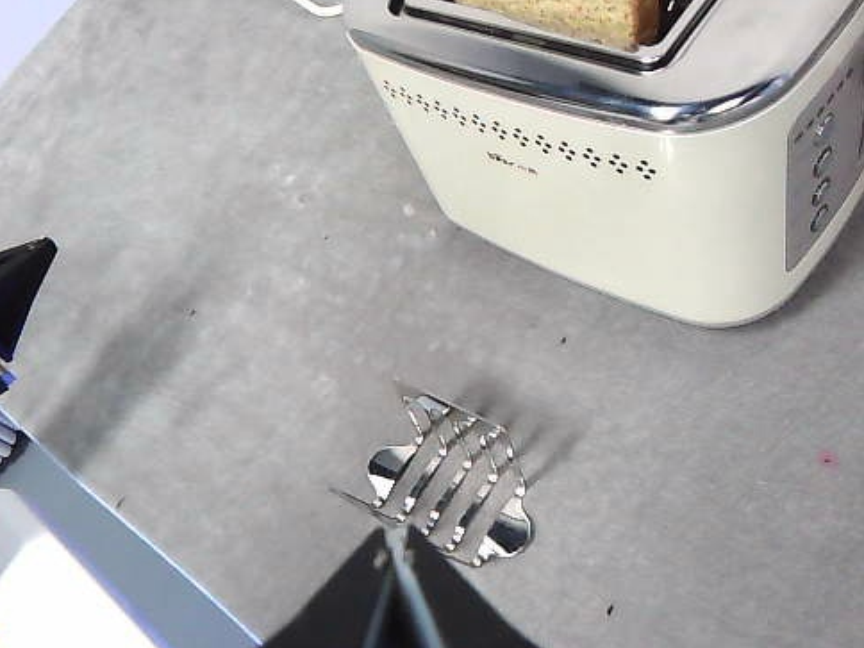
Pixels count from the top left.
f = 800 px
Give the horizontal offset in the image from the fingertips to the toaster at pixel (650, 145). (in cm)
Right 10.3cm.
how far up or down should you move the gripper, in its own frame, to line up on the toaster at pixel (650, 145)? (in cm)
Up 4.7cm.
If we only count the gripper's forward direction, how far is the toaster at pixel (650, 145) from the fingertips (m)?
0.238m.
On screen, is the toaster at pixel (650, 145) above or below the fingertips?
Above.
